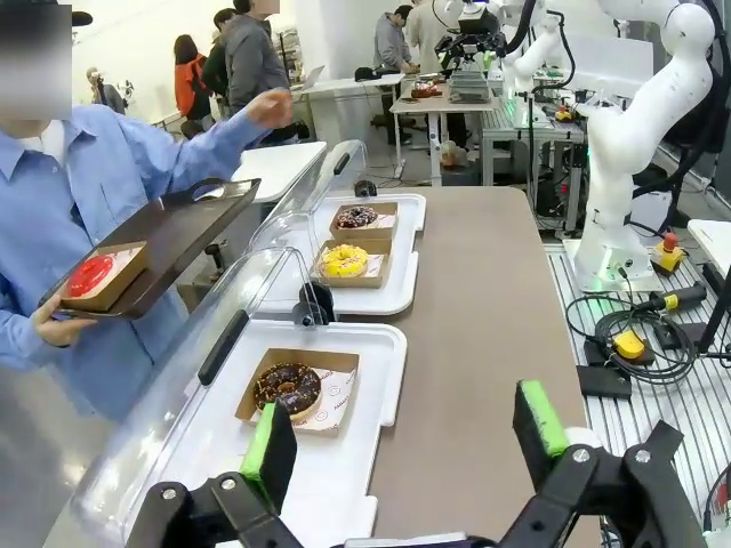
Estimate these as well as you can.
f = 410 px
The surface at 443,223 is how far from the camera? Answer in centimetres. 92.7
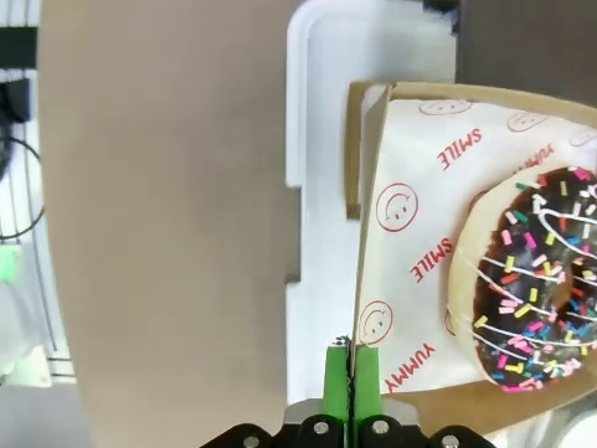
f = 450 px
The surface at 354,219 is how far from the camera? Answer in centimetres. 45.4
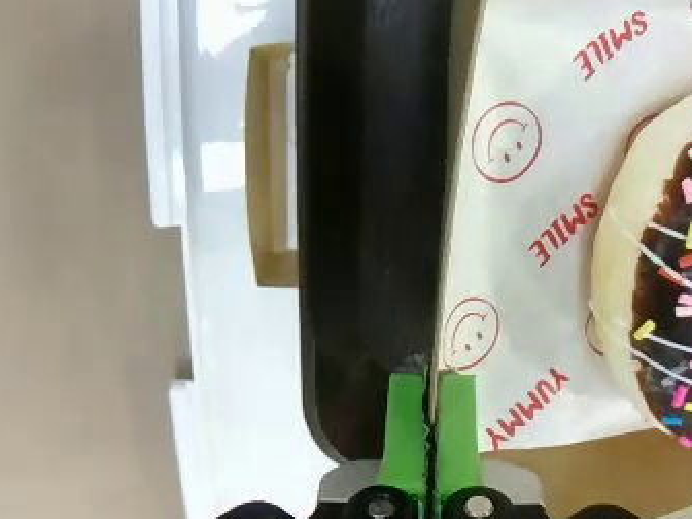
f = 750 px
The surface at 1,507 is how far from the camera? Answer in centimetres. 49.0
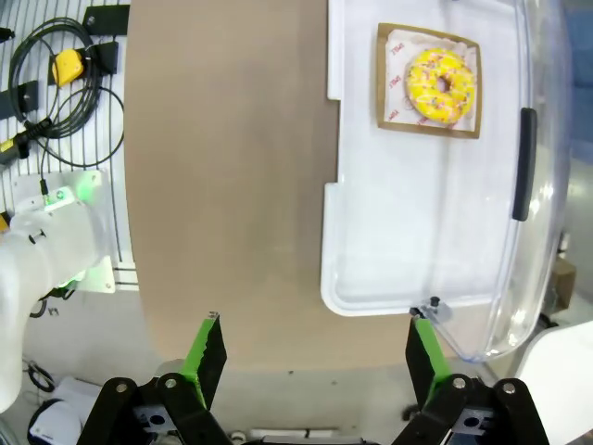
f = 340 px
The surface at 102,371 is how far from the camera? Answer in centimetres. 148.5
